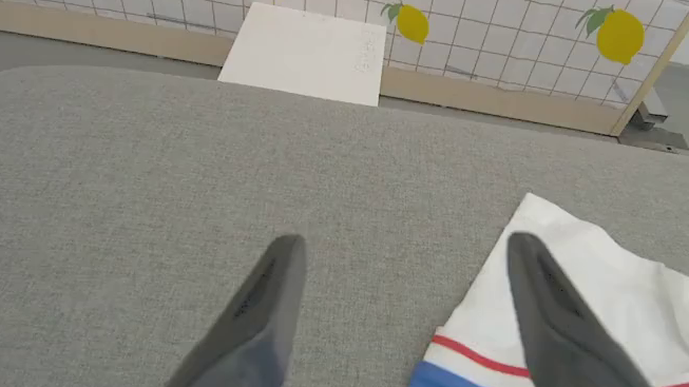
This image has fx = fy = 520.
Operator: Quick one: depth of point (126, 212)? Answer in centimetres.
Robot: 28.4 cm.
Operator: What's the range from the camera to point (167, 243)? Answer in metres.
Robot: 0.272 m.
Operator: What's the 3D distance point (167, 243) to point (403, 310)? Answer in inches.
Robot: 4.9 in.
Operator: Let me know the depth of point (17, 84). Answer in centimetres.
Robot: 35.9 cm.
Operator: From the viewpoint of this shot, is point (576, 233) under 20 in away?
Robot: Yep.
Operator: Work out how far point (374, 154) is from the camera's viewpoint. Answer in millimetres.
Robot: 330 mm.
